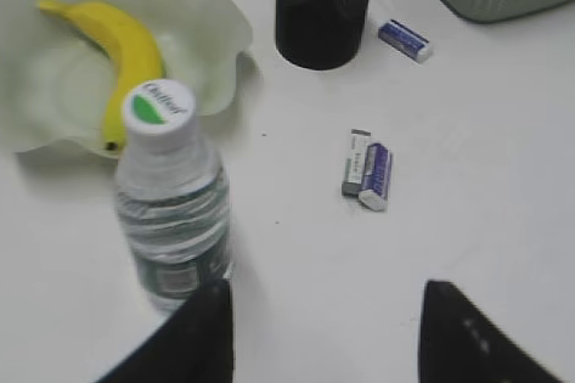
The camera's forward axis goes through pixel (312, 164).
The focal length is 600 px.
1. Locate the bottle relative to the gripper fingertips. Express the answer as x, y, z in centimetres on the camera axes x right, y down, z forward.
(-6.8, -2.8, 15.5)
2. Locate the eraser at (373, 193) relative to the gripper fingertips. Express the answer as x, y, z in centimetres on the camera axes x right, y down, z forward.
(4.0, -1.3, 30.4)
